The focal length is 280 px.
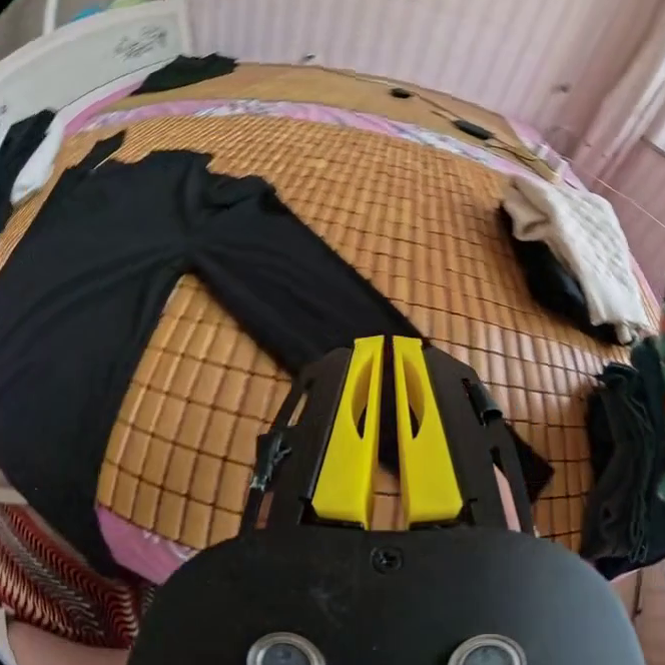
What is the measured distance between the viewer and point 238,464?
21.6 centimetres

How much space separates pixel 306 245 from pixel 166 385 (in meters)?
0.226

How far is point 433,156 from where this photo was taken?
0.573 meters

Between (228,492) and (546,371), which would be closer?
(228,492)

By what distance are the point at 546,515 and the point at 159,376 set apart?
0.408 metres

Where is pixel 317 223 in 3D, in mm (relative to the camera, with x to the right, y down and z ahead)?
(-24, -153, 383)

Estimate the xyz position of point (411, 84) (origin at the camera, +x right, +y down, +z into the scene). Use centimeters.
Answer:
(34.4, -132.5, 110.6)

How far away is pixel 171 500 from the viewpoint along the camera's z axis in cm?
19.2

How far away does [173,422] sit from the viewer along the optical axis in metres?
0.229

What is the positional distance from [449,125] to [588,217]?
2.226 ft

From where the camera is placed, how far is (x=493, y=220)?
0.444 m

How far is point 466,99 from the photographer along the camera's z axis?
1076mm

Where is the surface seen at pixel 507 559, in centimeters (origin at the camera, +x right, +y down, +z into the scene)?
(3.1, 4.4, 3.5)

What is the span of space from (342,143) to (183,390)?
0.585m

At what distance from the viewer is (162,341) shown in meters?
0.270

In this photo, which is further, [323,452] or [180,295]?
[180,295]

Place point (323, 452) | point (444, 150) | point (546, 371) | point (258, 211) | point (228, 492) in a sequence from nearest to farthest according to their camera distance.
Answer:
1. point (323, 452)
2. point (228, 492)
3. point (546, 371)
4. point (258, 211)
5. point (444, 150)

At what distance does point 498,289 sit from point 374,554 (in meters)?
0.389

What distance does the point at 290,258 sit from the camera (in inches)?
13.19

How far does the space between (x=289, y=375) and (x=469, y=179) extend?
58.3 cm

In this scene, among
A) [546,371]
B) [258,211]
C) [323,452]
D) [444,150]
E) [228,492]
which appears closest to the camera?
[323,452]

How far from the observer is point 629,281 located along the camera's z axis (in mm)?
296
